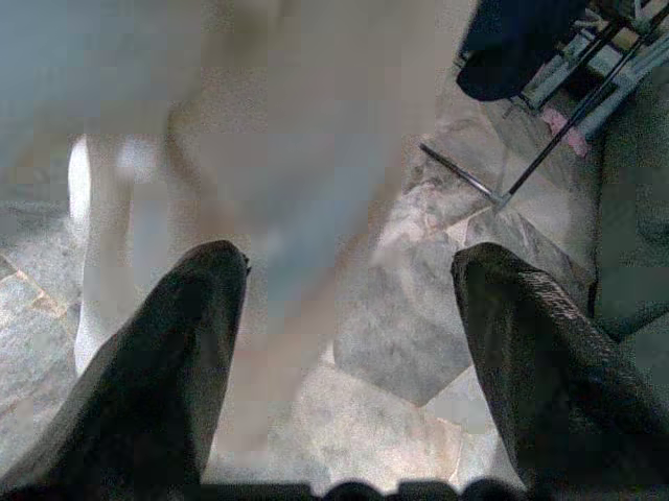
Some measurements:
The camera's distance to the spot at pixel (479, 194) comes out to 118.6 centimeters.
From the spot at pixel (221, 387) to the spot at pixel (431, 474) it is 74.9 centimeters.
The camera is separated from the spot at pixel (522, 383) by 6.8 centimeters.
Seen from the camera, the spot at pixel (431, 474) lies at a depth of 70.9 centimeters.
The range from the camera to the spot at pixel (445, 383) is 81.2 centimeters.
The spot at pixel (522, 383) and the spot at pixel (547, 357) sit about 0.7 centimeters from each other.
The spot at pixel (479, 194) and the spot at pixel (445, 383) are 58.8 centimeters apart.
